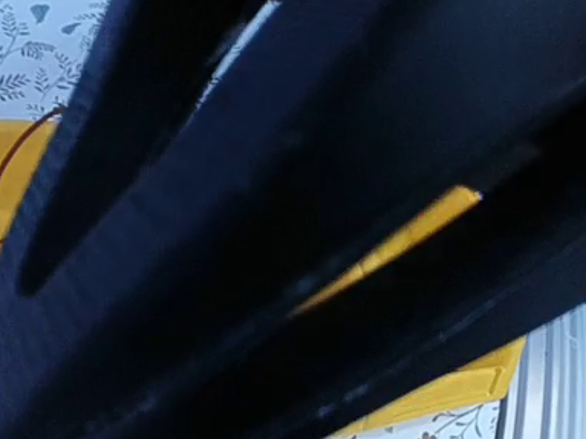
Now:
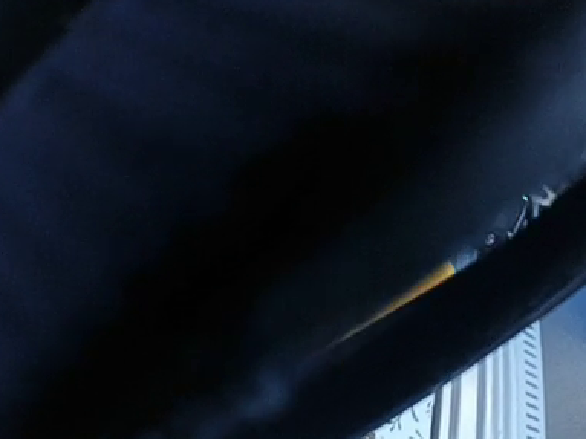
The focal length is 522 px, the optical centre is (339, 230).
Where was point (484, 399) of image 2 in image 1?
[548, 417]
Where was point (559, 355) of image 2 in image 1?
out of view
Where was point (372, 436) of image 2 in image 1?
out of view
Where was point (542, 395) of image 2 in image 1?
out of view
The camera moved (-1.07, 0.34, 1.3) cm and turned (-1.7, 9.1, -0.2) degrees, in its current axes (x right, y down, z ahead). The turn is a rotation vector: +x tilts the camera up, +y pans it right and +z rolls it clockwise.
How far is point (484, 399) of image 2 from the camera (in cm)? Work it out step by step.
Same point in image 1: (548, 417)
Lens distortion: too large to triangulate
Estimated depth ≈ 40.8 cm
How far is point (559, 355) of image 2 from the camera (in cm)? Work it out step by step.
Same point in image 1: out of view, so can't triangulate
Estimated depth ≈ 50.1 cm
